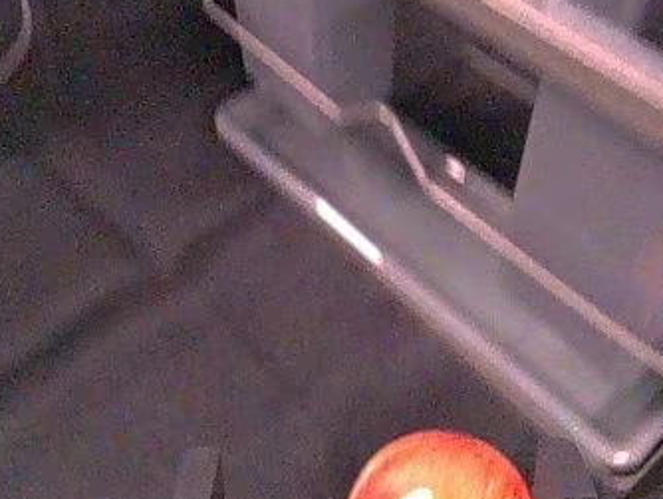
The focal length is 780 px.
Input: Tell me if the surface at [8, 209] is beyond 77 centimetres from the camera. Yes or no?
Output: No
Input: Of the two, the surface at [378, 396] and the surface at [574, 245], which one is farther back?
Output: surface at [378, 396]
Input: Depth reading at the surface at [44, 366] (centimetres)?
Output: 31.4
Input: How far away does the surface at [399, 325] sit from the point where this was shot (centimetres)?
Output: 32.0
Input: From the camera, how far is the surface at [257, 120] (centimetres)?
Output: 37.1
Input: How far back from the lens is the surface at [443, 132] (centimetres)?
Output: 38.2
